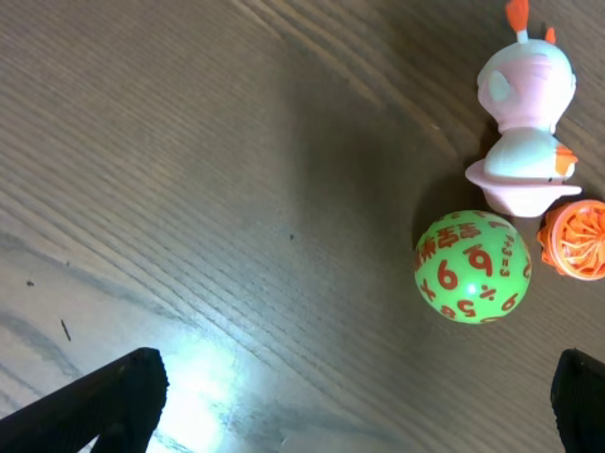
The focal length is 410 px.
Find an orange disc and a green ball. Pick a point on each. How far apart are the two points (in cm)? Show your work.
Orange disc: at (582, 233), depth ≈ 26.1 cm
Green ball: at (473, 258), depth ≈ 21.1 cm
Difference in the image plane ≈ 8.7 cm
Depth difference = 26.1 - 21.1 = 5.0 cm
Straight-line distance = √(difference in the image plane² + depth difference²) = √(8.7² + 5.0²) = 10.0 cm
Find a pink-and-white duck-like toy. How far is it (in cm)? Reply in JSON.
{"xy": [527, 79], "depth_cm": 23.4}
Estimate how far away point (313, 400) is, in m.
0.263
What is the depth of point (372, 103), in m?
0.269
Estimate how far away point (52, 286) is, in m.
0.244
